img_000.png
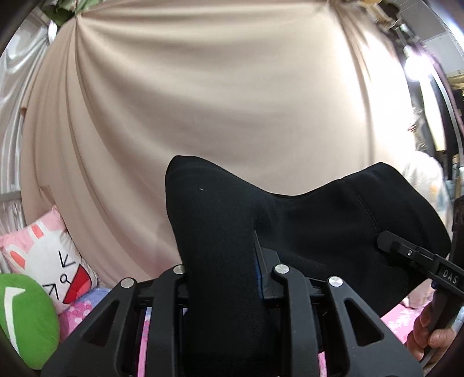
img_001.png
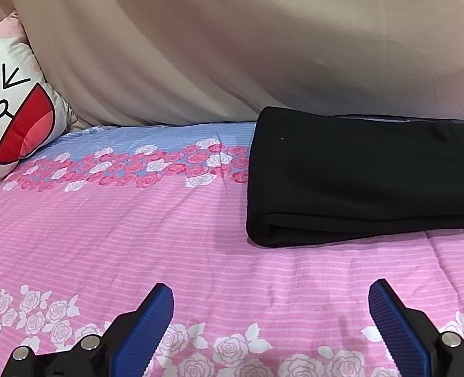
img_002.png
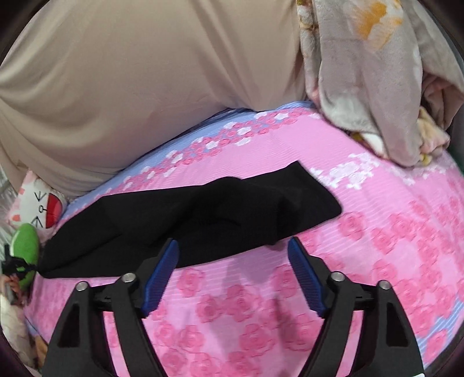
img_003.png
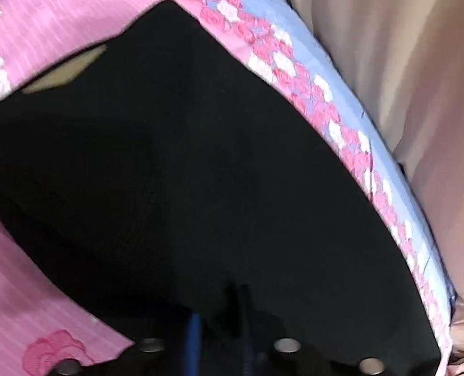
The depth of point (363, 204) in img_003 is 24.9 centimetres.
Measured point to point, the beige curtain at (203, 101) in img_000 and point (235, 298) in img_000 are 37.0 centimetres apart.
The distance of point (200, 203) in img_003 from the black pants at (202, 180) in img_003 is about 1.4 centimetres.
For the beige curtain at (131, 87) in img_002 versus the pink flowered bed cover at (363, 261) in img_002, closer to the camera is the pink flowered bed cover.
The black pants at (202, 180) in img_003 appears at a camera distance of 14.9 centimetres.
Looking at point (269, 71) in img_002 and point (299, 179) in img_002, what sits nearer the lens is point (299, 179) in img_002.
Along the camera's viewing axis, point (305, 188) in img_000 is 41.7 centimetres out.
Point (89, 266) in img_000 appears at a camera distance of 47.1 centimetres.
